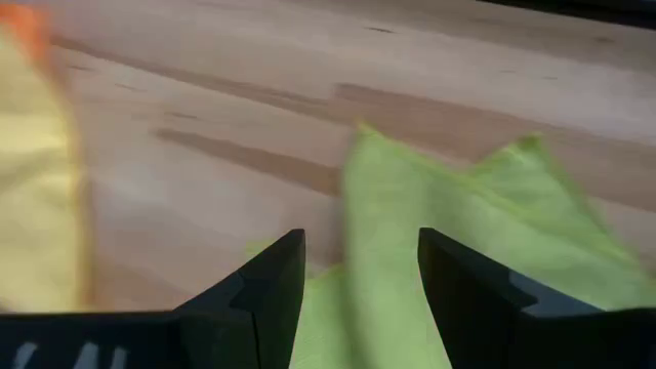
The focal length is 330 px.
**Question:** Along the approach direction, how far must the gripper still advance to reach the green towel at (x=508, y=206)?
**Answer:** 6.3 cm forward.

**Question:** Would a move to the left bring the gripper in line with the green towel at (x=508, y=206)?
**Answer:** No

